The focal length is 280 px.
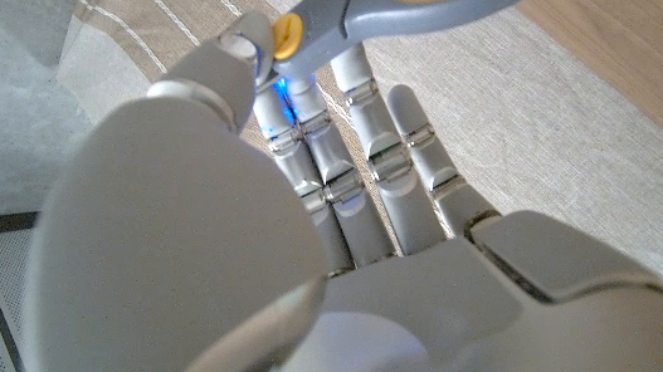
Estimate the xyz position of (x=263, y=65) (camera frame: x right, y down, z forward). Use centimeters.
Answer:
(-2.3, -3.7, 9.6)

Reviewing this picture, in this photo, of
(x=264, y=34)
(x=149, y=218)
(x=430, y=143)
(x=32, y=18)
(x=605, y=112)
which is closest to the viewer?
(x=149, y=218)

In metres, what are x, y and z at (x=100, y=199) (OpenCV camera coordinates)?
(-0.034, 0.002, 0.043)

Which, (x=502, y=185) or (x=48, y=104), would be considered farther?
(x=48, y=104)

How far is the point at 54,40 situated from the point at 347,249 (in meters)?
1.243

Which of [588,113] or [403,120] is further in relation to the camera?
[588,113]

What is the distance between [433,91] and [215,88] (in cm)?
42.9

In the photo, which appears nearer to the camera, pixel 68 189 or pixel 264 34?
pixel 68 189

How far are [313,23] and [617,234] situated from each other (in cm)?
46.6

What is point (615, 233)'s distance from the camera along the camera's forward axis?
34.8 centimetres

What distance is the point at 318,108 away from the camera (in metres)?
0.116

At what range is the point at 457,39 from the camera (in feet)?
1.383

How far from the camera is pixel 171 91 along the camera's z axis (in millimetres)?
67

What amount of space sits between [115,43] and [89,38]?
0.120 m

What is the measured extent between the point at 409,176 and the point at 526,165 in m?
0.381

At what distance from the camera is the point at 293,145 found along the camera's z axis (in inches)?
4.65

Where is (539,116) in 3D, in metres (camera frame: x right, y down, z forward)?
(0.293, -0.090, 0.383)

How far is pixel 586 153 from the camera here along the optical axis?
36.1 cm

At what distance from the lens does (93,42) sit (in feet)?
2.705

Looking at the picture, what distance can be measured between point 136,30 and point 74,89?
1.057 ft

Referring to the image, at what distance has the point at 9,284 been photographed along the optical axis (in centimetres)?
114.0

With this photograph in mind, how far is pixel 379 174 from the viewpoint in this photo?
106 millimetres

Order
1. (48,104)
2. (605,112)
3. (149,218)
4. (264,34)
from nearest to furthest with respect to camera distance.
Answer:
(149,218) < (264,34) < (605,112) < (48,104)
